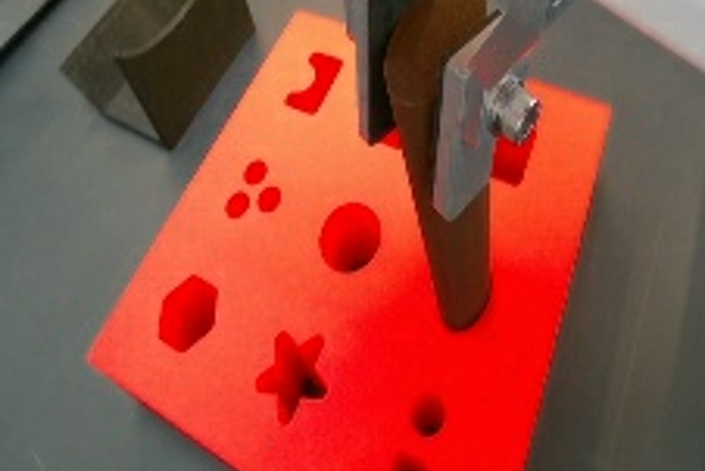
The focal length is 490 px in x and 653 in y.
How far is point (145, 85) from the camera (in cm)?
35.8
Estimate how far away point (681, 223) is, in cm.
31.0
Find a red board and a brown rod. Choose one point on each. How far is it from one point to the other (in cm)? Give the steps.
Red board: at (285, 316), depth ≈ 26.2 cm
Brown rod: at (450, 10), depth ≈ 13.2 cm
Gap in the image plane ≈ 10.4 cm
Depth gap = 26.2 − 13.2 = 13.0 cm
Straight-line distance = √(gap in the image plane² + depth gap²) = √(10.4² + 13.0²) = 16.6 cm
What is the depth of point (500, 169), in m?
0.307
